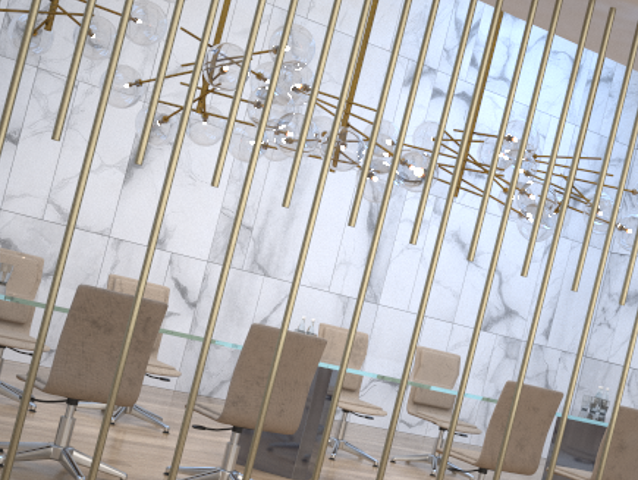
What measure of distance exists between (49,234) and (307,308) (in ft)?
8.95

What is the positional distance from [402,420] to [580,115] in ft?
13.1

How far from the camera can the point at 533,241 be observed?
4.38 metres

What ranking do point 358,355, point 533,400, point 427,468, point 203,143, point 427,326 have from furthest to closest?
point 427,326 > point 427,468 > point 358,355 > point 203,143 > point 533,400

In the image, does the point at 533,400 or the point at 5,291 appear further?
the point at 533,400

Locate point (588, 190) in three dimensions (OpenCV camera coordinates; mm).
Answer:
(3086, -573, 14708)

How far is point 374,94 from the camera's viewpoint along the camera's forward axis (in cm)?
1313

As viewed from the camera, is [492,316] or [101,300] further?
[492,316]

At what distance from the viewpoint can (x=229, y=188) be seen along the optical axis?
12.4 meters

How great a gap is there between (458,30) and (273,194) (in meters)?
2.73

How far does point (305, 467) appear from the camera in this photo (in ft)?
28.2

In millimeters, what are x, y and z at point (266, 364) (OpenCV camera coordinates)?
(-287, 686, 7185)

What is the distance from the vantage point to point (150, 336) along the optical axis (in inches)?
269

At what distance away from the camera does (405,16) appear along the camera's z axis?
13.2 ft

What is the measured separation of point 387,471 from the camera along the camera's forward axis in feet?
33.2

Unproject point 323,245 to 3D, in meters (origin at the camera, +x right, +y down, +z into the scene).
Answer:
(0.05, 0.06, 12.99)

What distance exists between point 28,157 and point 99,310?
5.08 m

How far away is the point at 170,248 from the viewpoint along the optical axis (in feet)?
39.9

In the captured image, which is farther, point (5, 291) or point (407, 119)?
point (5, 291)

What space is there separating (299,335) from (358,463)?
3.29 meters

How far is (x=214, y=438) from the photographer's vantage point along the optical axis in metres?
9.67

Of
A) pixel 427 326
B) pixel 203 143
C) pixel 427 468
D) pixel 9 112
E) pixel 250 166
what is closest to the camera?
pixel 9 112

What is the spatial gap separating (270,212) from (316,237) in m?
0.57
